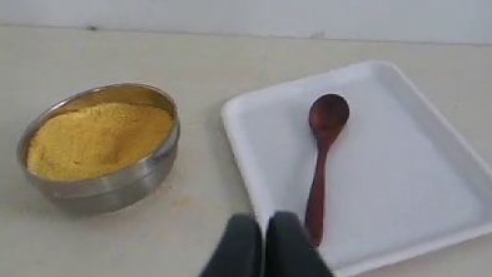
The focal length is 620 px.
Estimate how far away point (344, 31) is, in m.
0.73
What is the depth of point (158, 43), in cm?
80.2
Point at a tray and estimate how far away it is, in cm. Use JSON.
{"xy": [412, 193], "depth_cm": 51.6}
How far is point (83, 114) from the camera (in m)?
0.59
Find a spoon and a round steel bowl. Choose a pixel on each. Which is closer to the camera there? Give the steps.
Spoon: at (328, 113), depth ~ 60.1 cm
Round steel bowl: at (109, 193), depth ~ 50.1 cm
Comparison: 50.1 < 60.1
Closer: round steel bowl
